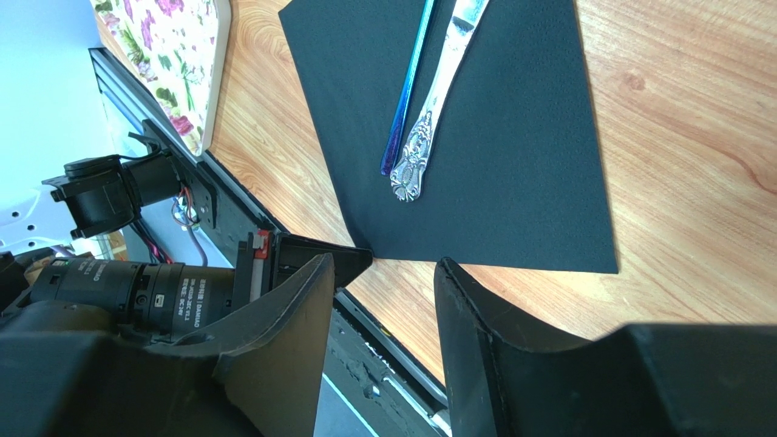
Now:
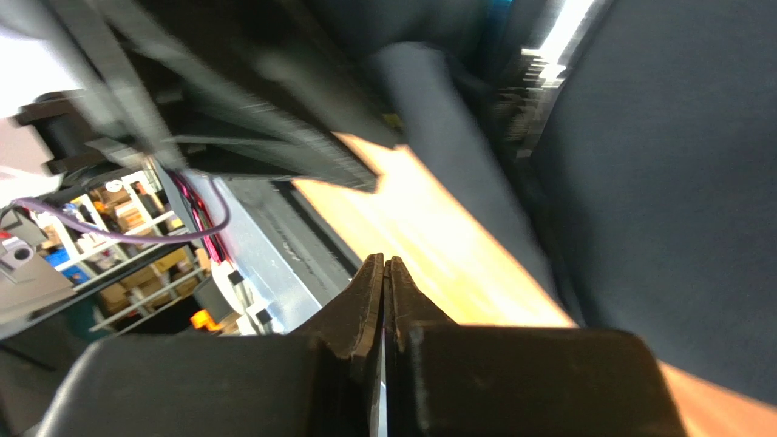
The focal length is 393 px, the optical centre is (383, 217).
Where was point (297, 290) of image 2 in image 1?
hidden
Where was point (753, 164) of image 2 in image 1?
[507, 161]
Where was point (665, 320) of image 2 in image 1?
[498, 250]
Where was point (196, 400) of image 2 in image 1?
on the gripper
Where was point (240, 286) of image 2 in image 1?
hidden
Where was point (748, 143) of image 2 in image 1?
[503, 152]
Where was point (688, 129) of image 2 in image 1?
[485, 149]
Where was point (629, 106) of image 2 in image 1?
[464, 141]
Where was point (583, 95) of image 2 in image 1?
[446, 137]
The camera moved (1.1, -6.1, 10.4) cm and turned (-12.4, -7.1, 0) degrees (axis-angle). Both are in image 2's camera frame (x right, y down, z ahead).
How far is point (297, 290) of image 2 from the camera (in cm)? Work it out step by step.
In image 1: hidden, so can't triangulate
Depth ≈ 47.6 cm
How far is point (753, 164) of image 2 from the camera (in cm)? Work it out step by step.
In image 1: (507, 161)
Lens distortion: small
Corrected for the turn = (507, 161) rotated by (12.4, 7.1, 0) degrees = (572, 65)
Parallax in x = 572 - 753 = -181 px
Pixels from centre = 572 - 383 = 189 px
Depth = (focal length · move right - pixels from centre · move ahead) / parallax = (393 · 1.1 - 189 · 10.4) / (-181) = (432.3 - 1965.6) / (-181) = -1533.3 / (-181) = 8.5 cm
